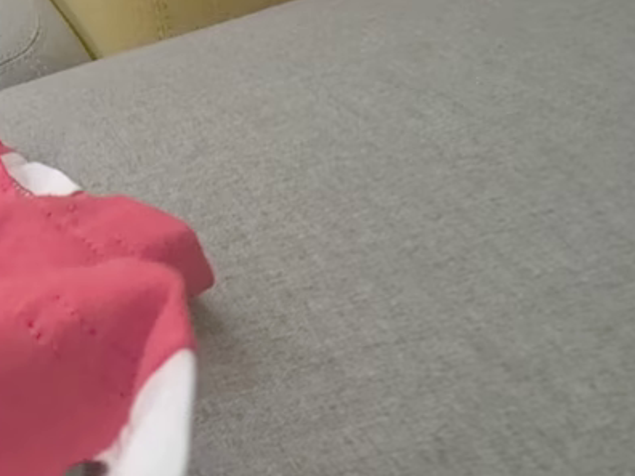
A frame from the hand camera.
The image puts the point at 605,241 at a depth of 202 mm.
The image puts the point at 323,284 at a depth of 195 mm.
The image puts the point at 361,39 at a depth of 327 mm.
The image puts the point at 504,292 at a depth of 188 mm.
